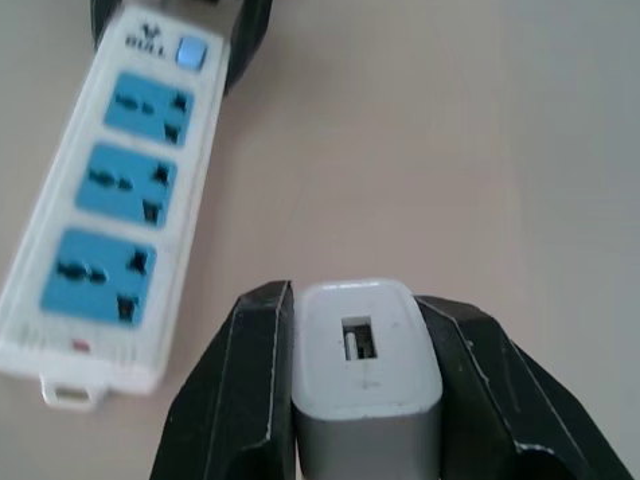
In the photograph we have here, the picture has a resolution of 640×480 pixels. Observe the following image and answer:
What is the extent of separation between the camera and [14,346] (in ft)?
0.58

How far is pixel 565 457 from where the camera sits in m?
0.06

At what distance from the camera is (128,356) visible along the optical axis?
7.57 inches

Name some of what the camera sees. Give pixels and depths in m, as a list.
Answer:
- white charger [366,389]: 0.075 m

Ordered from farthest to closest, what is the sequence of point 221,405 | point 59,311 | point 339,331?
point 59,311 → point 339,331 → point 221,405

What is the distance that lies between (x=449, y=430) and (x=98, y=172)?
189 millimetres

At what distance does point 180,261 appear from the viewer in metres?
0.22

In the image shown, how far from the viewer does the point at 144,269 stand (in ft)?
0.69

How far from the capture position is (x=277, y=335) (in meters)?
0.08

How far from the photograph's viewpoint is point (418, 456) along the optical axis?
7.6 cm

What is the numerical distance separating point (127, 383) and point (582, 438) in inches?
6.78

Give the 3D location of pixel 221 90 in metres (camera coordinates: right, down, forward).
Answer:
(-0.051, -0.076, 0.272)

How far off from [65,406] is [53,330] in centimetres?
3.5

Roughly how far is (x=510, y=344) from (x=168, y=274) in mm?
165

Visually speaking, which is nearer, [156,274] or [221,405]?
[221,405]

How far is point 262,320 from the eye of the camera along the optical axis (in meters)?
0.08

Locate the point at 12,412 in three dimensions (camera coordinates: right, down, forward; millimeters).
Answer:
(-114, 64, 191)

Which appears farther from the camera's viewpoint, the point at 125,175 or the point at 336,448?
the point at 125,175
